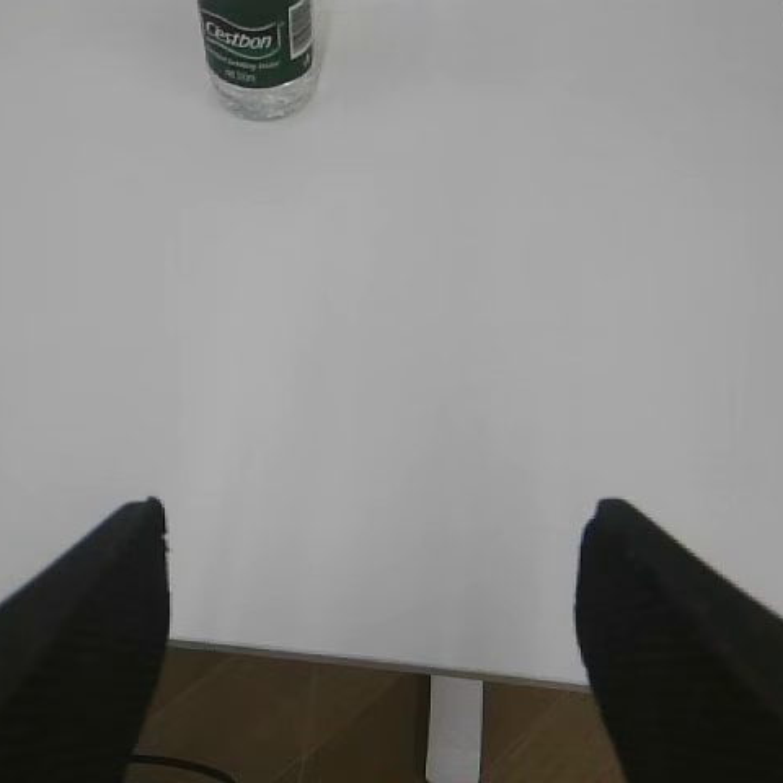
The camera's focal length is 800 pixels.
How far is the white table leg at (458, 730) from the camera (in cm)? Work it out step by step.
Real span ≈ 5.7 cm
Opposite edges: (429, 729), (480, 731)
Apparent span = sqrt((480 - 429)^2 + (731 - 729)^2) = 51 px
Distance from the camera = focal length * real span / apparent span = 800 * 5.7 / 51 = 89.4 cm
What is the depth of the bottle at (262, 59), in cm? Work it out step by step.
Real span ≈ 5.5 cm
Opposite edges: (207, 59), (314, 59)
Apparent span = 314 - 207 = 107 px
Distance from the camera = focal length * real span / apparent span = 800 * 5.5 / 107 = 41.1 cm
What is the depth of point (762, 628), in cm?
8.3
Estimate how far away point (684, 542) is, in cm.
34.0
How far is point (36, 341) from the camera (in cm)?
36.7
